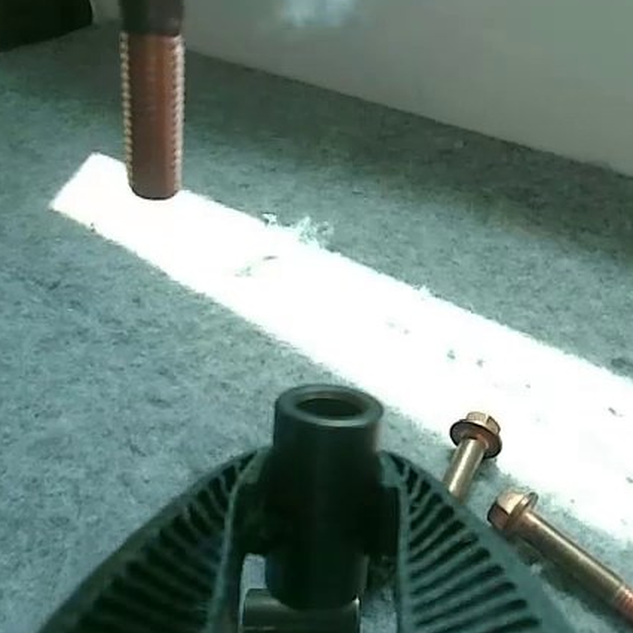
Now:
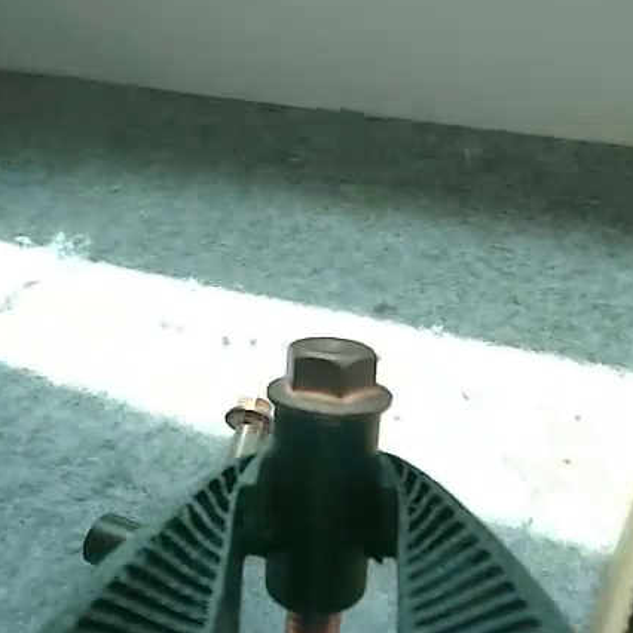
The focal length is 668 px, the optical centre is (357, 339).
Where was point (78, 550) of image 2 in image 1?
hidden
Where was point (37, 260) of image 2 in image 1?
[279, 239]
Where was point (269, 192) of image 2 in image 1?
[507, 224]
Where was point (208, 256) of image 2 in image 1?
[441, 270]
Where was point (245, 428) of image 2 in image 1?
[471, 443]
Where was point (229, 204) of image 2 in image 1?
[465, 227]
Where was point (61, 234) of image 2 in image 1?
[307, 218]
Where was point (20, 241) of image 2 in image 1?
[266, 218]
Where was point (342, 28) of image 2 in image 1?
[616, 82]
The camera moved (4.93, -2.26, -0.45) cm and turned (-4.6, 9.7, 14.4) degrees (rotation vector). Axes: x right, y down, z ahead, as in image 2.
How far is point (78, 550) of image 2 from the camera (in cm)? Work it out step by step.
Same point in image 1: hidden, so can't triangulate
Estimated depth: about 24.1 cm
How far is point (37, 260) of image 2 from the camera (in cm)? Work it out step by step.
Same point in image 1: (279, 239)
Lens distortion: small
Without the rotation = (279, 239) rotated by (4.6, -9.7, -14.4) degrees = (129, 217)
Parallax in x = 129 - 37 = 92 px
Pixels from centre = 129 - 357 = -228 px
Depth = (focal length * move right - pixels from centre * move ahead) / parallax = (668 * 4.93 - (-228) * (-0.45)) / 92 = (3293.24 - 102.6) / 92 = 3190.64 / 92 = 34.7 cm
